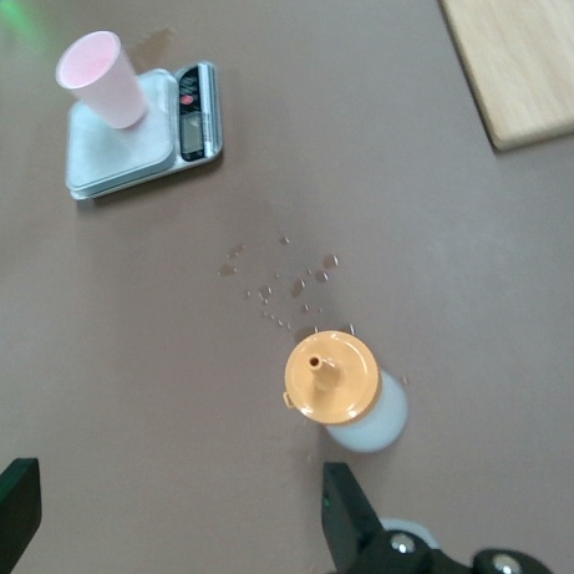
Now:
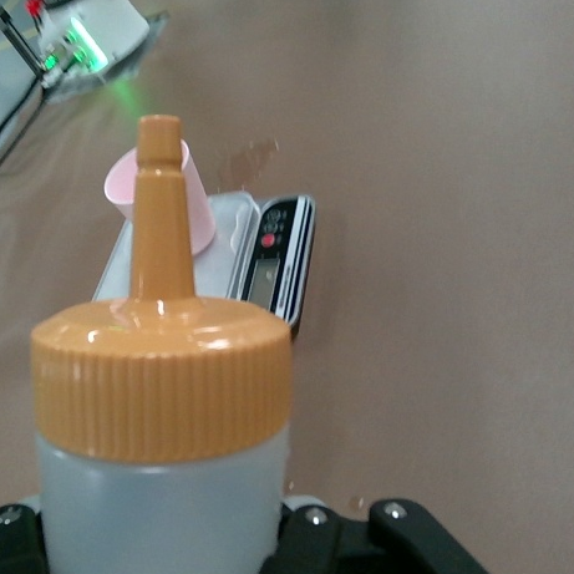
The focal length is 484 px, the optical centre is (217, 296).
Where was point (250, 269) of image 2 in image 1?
[180, 122]
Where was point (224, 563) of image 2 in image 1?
moved
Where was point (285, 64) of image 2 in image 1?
out of view
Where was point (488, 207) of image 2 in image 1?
[330, 41]
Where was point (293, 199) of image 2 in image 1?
[196, 67]
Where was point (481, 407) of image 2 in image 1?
[344, 165]
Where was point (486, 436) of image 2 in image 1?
[349, 179]
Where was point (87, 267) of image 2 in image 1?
[46, 161]
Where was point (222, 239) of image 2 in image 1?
[153, 106]
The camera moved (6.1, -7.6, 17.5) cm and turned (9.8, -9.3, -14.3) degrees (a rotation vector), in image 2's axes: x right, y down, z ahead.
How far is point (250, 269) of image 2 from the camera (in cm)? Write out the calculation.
In image 1: (180, 122)
Lens distortion: small
Without the rotation = (180, 122) rotated by (-9.8, 9.3, 14.3) degrees = (291, 215)
Disparity in y = 215 - 269 = -54 px
Pixels from centre = 215 - 296 = -81 px
Depth = (focal length · move down - pixels from centre · move ahead) / disparity = (484 · (-7.6) - (-81) · 17.5) / (-54) = (-3678.4 - (-1417.5)) / (-54) = -2260.9 / (-54) = 41.9 cm
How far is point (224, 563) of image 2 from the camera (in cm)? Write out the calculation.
In image 1: it moved, so can't triangulate
Depth by eye ≈ 9.1 cm
